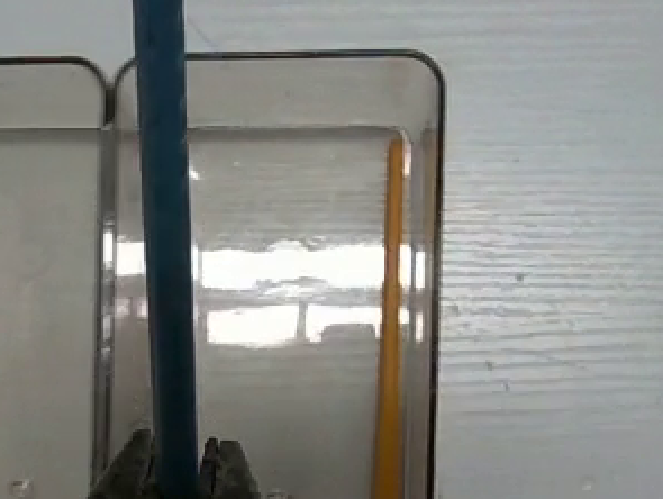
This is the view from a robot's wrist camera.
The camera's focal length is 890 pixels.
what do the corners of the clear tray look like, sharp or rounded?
rounded
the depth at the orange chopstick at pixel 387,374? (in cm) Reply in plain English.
The distance between the lens and the orange chopstick at pixel 387,374 is 25.9 centimetres.
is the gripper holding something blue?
yes, there's a blue thing between its jaws.
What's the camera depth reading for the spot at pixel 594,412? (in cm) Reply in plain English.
The spot at pixel 594,412 has a depth from the camera of 25.9 centimetres.
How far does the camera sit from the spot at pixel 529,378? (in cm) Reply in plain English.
By my estimate, the spot at pixel 529,378 is 26.1 centimetres from the camera.
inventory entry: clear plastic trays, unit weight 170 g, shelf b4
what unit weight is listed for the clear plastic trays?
170 g
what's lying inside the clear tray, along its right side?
a thin orange stick
